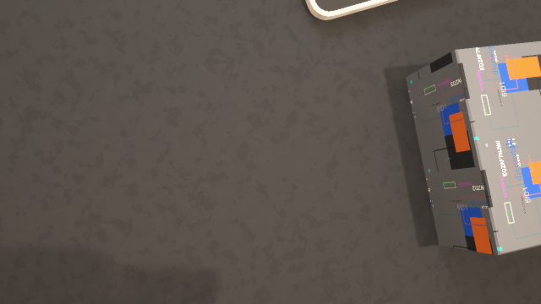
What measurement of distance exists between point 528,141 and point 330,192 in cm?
9.9

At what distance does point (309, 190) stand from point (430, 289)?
8.9 cm

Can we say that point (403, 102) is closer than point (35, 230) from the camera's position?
No

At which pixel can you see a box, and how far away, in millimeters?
(482, 145), 189 millimeters

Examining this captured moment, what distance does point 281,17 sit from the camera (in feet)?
0.741

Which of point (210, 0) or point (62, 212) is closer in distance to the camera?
point (62, 212)

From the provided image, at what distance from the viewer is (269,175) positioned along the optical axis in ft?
0.700

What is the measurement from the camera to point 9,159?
0.189 metres

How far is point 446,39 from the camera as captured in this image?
9.71 inches

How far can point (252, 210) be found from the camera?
8.24 inches

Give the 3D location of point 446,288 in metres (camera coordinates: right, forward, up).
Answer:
(0.100, 0.227, -0.077)

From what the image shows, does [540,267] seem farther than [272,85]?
Yes

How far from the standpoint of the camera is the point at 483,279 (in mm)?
232

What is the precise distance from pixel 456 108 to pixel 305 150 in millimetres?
78

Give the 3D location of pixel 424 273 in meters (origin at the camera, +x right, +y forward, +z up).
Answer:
(0.087, 0.225, -0.068)

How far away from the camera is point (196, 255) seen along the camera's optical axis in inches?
7.91

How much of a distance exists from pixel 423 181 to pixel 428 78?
59mm

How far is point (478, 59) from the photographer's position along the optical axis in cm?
19.5
